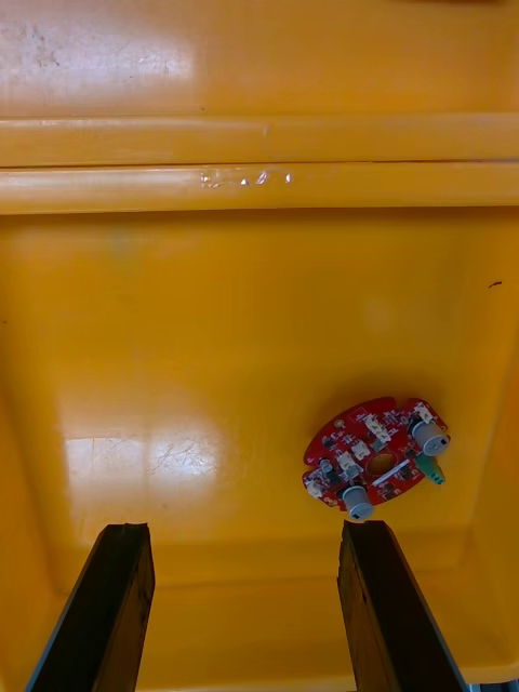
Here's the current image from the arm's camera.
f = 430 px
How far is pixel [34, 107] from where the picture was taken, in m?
0.192 m.

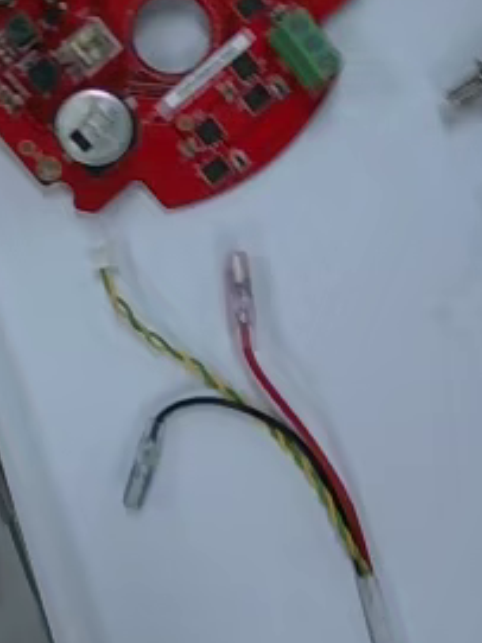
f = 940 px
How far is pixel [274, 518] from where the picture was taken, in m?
0.226 m.

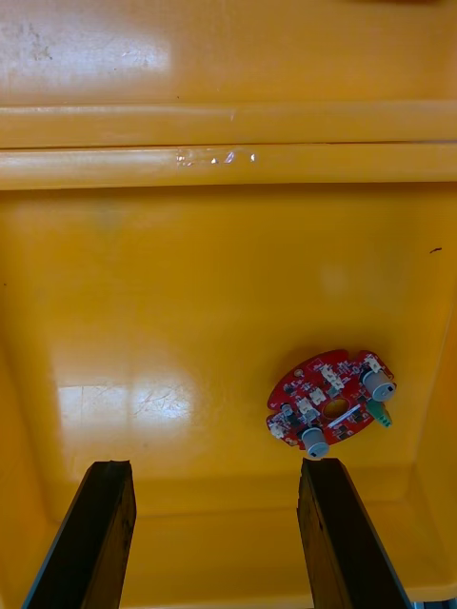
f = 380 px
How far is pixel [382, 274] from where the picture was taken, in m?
0.238 m.

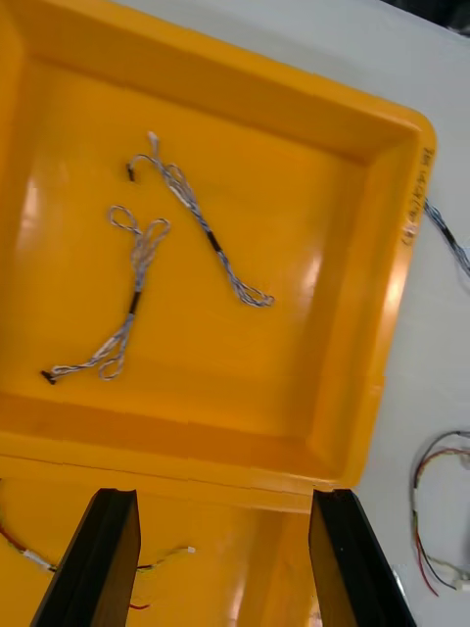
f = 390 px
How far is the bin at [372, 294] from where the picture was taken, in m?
0.312 m.

